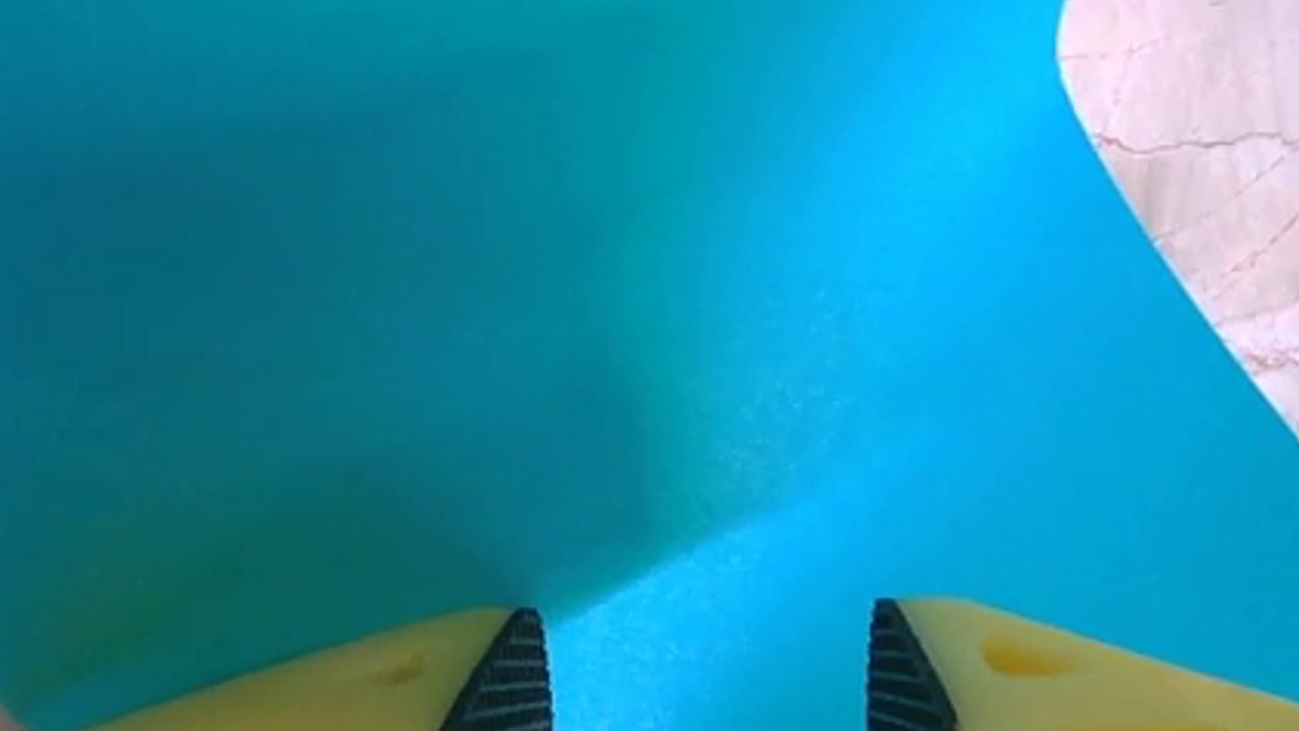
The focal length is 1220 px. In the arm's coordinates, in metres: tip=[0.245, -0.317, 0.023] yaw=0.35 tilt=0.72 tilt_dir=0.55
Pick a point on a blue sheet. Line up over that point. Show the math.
Blue sheet: at (390, 106)
Spot straight below the gripper: (635, 613)
Offset right in the picture ~ -0.019 m
Offset up in the picture ~ 0.045 m
Picture right, in the arm's axes = (cos(yaw), sin(yaw)) = (cos(0.35), sin(0.35)) = (0.939, 0.343)
Picture up, in the arm's axes = (-sin(yaw), cos(yaw)) = (-0.343, 0.939)
Move = offset right * picture right + offset up * picture up = -0.019 * (0.939, 0.343) + 0.045 * (-0.343, 0.939) = (-0.033, 0.036) m
New position = tip + move = (0.245, -0.317) + (-0.033, 0.036) = (0.212, -0.281) m
Distance to move = sqrt((-0.033)**2 + 0.036**2) = 0.049 m
Lined up before the move (within 0.02 m)? 0.049 >= 0.02, so no
